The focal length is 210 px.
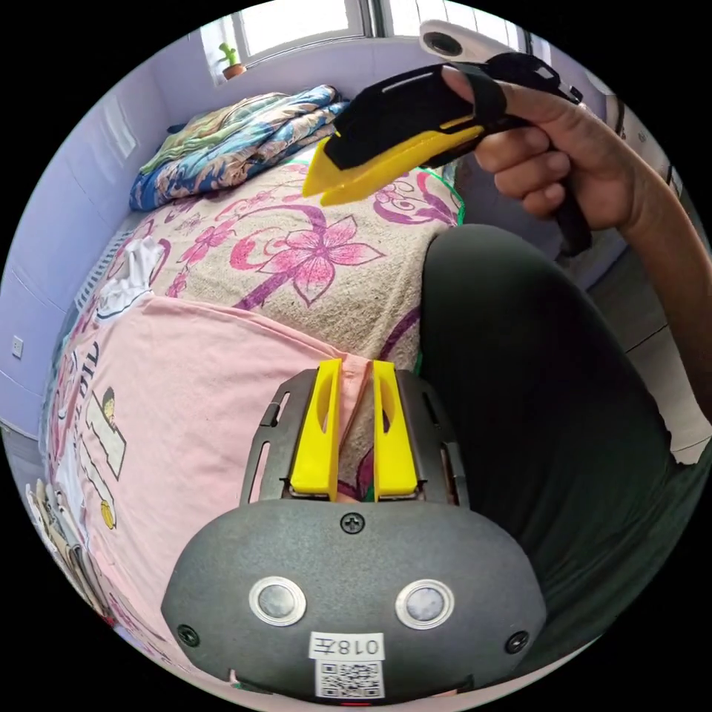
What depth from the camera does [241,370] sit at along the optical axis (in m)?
0.171

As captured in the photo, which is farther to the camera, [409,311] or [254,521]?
[409,311]

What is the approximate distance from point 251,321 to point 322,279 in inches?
3.23

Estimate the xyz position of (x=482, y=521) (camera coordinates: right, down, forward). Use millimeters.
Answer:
(37, 48, 45)

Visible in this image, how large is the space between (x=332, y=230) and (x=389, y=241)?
7.8 centimetres

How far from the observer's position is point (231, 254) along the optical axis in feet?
0.781

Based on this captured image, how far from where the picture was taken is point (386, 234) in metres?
0.225

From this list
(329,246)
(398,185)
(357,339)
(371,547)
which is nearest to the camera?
(371,547)

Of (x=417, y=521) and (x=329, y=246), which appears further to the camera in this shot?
(x=329, y=246)

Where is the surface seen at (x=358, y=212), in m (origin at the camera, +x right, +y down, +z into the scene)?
(-0.001, -0.210, 0.247)

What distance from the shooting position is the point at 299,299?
19.2 cm

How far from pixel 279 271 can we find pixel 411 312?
0.492 feet

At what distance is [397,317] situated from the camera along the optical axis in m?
0.185

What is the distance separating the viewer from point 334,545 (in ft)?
0.136

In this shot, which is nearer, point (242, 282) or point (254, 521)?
point (254, 521)

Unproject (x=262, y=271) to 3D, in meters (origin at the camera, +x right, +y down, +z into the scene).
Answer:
(-0.113, -0.107, 0.214)

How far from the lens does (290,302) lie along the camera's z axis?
0.192 m

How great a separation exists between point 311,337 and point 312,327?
12 mm

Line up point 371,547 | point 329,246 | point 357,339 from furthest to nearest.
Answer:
point 329,246, point 357,339, point 371,547

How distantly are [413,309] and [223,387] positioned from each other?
0.632 ft

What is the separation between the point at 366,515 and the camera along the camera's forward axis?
1.92 inches

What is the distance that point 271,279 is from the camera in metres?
0.206

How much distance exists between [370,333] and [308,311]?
0.203 ft
